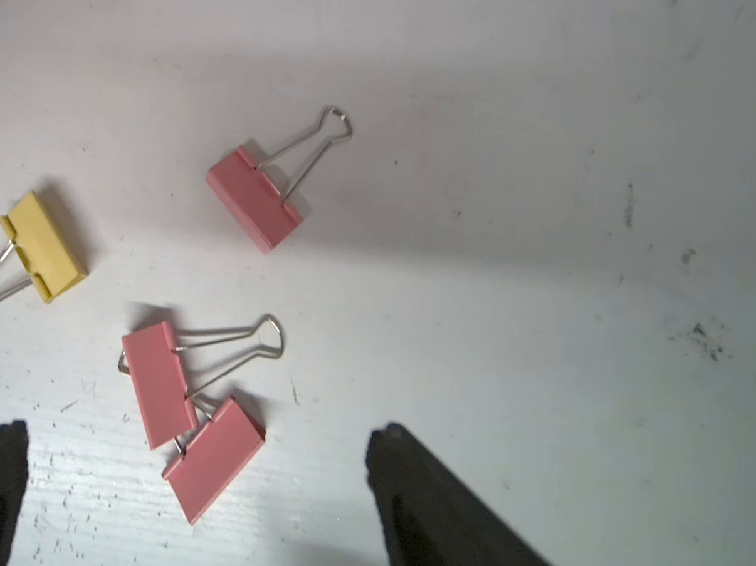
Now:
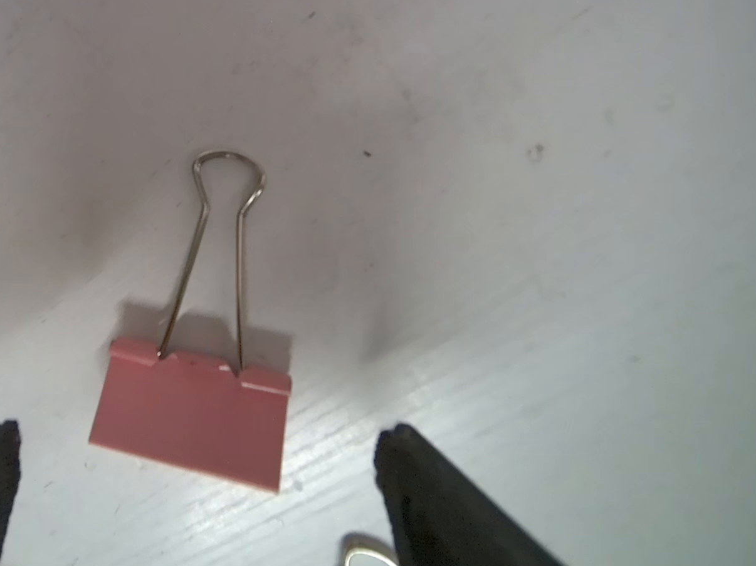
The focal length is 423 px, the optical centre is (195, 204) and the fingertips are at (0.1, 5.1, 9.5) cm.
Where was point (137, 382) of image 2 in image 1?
[238, 170]
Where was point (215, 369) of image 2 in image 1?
[274, 190]
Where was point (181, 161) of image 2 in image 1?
[321, 104]
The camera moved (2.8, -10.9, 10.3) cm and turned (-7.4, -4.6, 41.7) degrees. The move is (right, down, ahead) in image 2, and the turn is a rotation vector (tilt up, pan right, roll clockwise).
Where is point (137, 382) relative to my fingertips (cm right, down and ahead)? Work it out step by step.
In image 1: (238, 170)
Lens distortion: small
Without the rotation = (238, 170) rotated by (7.4, 4.6, -41.7) degrees = (217, 85)
Disparity in y = 85 - 382 = -297 px
Pixels from centre = 85 - 204 = -119 px
Depth = (focal length · move down - pixels from centre · move ahead) / disparity = (423 · (-10.9) - (-119) · 10.3) / (-297) = (-4610.7 - (-1225.7)) / (-297) = -3385 / (-297) = 11.4 cm
Right of the camera ≈ -1.6 cm
Down from the camera ≈ 4.5 cm
From the fingertips = (right, down, depth) - fingertips = (-1.6, 4.5, 11.4) - (0.1, 5.1, 9.5) = (-1.7, -0.6, 1.9) cm
If I closed now, would that point be between the fingertips? no
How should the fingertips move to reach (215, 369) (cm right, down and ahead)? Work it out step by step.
In image 1: (274, 190)
Lens distortion: small
Without the rotation = (274, 190) rotated by (7.4, 4.6, -41.7) degrees = (259, 76)
Disparity in y = 76 - 369 = -293 px
Pixels from centre = 76 - 204 = -128 px
Depth = (focal length · move down - pixels from centre · move ahead) / disparity = (423 · (-10.9) - (-128) · 10.3) / (-293) = (-4610.7 - (-1318.4)) / (-293) = -3292.3 / (-293) = 11.2 cm
Right of the camera ≈ 0.5 cm
Down from the camera ≈ 4.1 cm
From the fingertips = (right, down, depth) - fingertips = (0.5, 4.1, 11.2) - (0.1, 5.1, 9.5) = (0.4, -1.0, 1.7) cm
If I closed now, would that point be between the fingertips? no
